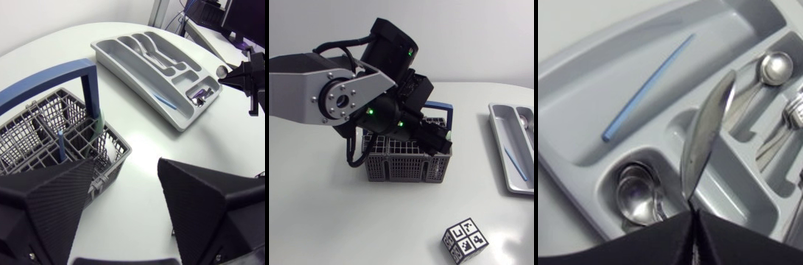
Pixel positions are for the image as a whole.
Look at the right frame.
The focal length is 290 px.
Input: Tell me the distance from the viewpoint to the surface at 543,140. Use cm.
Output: 17.3 cm
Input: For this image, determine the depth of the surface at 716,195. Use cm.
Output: 24.6 cm
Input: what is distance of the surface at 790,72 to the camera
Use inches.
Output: 14.3 in
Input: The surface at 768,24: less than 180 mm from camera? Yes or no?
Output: no
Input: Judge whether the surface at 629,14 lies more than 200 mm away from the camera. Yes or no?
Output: yes
